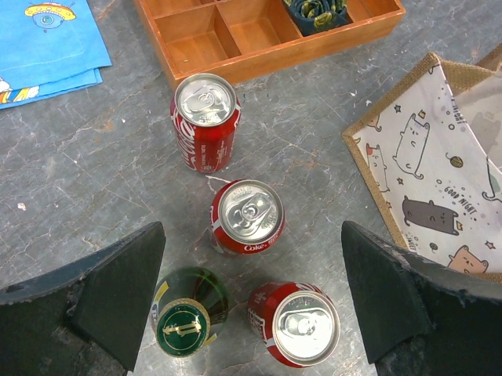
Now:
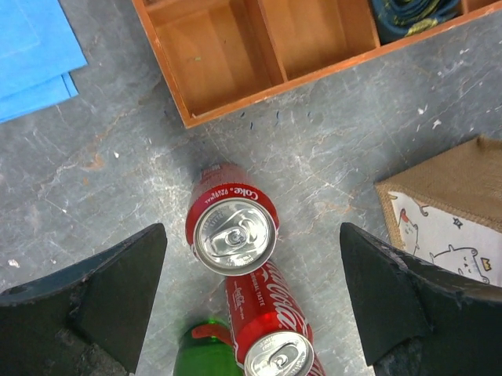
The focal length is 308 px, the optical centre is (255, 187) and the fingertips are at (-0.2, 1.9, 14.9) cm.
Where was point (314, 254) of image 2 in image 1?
[290, 205]
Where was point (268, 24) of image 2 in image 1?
[230, 30]
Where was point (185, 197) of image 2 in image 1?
[174, 152]
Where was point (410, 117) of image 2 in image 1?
[346, 98]
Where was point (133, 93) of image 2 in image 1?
[140, 82]
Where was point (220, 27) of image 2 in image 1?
[201, 45]
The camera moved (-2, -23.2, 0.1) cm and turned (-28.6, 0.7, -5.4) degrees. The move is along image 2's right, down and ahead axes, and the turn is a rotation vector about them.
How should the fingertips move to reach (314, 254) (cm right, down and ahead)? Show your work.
Same point in image 1: (290, 205)
Lens distortion: small
With the camera's turn undone = (290, 205) rotated by (28.6, -0.7, 5.4) degrees = (295, 46)
Parallax in y = 46 − 254 = -208 px
Pixels from centre = 46 − 187 = -141 px
Depth = (focal length × move down − pixels from centre × move ahead) ÷ parallax = (308 × (-23.2) − (-141) × 0.1) ÷ (-208) = (-7145.6 − (-14.1)) ÷ (-208) = -7131.5 ÷ (-208) = 34.3 cm
Right of the camera ≈ 6.5 cm
Down from the camera ≈ 7.6 cm
Offset = (right, down, depth) − fingertips = (6.5, 7.6, 34.3) − (-0.2, 1.9, 14.9) = (6.7, 5.7, 19.4) cm
Between the fingers? no
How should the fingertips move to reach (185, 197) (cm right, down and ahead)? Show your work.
Same point in image 1: (174, 152)
Lens distortion: small
With the camera's turn undone = (174, 152) rotated by (28.6, -0.7, 5.4) degrees = (164, -40)
Parallax in y = -40 − 197 = -237 px
Pixels from centre = -40 − 187 = -227 px
Depth = (focal length × move down − pixels from centre × move ahead) ÷ parallax = (308 × (-23.2) − (-227) × 0.1) ÷ (-237) = (-7145.6 − (-22.7)) ÷ (-237) = -7122.9 ÷ (-237) = 30.1 cm
Right of the camera = (x − centre x) × depth ÷ focal length = (185 − 255) × 30.1 ÷ 308 = -6.8 cm
Down from the camera = (y − centre y) × depth ÷ focal length = (197 − 187) × 30.1 ÷ 308 = 1.0 cm
Offset = (right, down, depth) − fingertips = (-6.8, 1.0, 30.1) − (-0.2, 1.9, 14.9) = (-6.6, -0.9, 15.2) cm
Between the fingers? no
